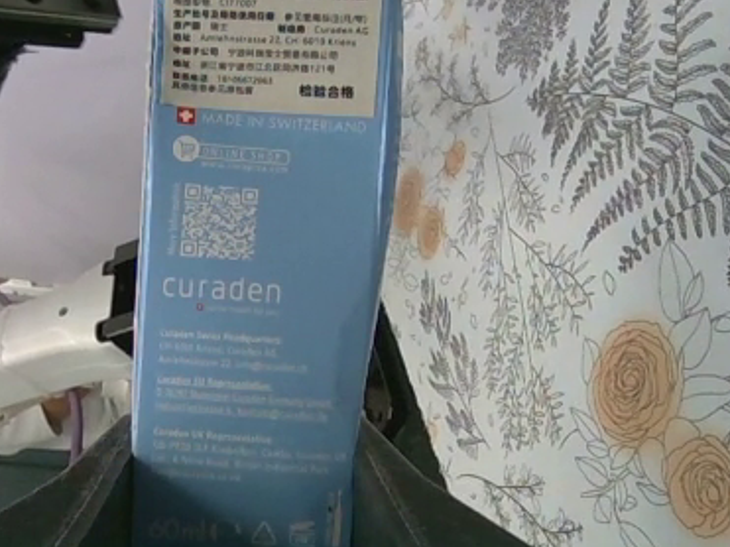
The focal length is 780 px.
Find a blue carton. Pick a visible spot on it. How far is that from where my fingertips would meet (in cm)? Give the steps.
Where the fingertips would meet: at (245, 431), depth ≈ 14.9 cm
Blue carton: at (276, 36), depth ≈ 11.7 cm
Forward = object depth - fingertip depth = 11.7 - 14.9 = -3.2 cm
Right of the fingertips ≈ 0.5 cm
Down from the fingertips ≈ -6.4 cm
Distance = sqrt(forward^2 + right^2 + down^2) = sqrt((-3.2)^2 + 0.5^2 + (-6.4)^2) = 7.2 cm
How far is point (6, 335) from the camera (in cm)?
48.2
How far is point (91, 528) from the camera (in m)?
0.091
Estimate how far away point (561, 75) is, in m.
0.296
